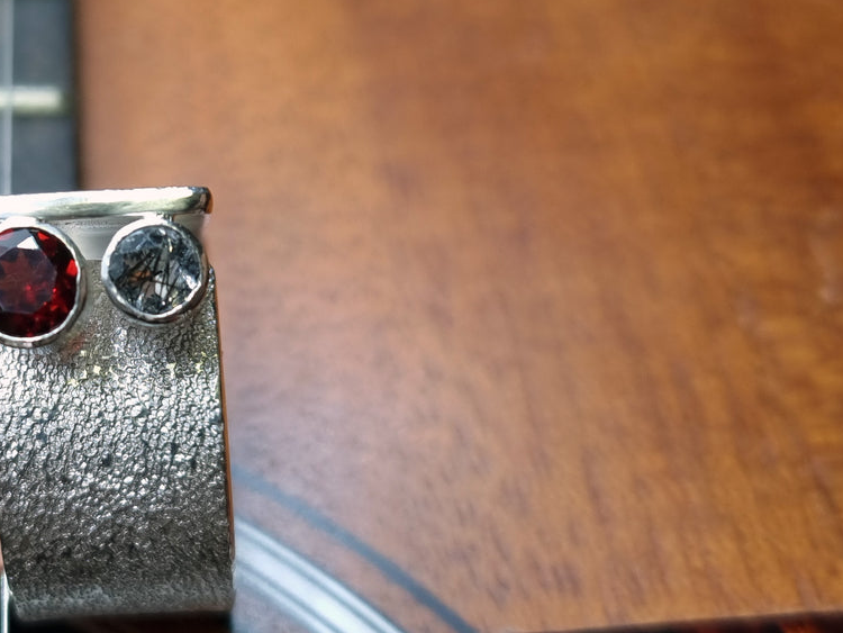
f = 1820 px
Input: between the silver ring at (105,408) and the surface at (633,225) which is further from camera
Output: The surface at (633,225) is deeper.
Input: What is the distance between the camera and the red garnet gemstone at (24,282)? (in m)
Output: About 0.083 m.
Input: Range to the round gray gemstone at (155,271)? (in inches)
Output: That's 3.3 in.
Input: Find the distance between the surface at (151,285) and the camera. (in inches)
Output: Estimated at 3.3 in.
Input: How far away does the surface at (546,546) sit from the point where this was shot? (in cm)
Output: About 10.1 cm from the camera.
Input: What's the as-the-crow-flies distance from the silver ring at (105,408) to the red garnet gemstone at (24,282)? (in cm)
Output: Best guess: 0.8 cm.
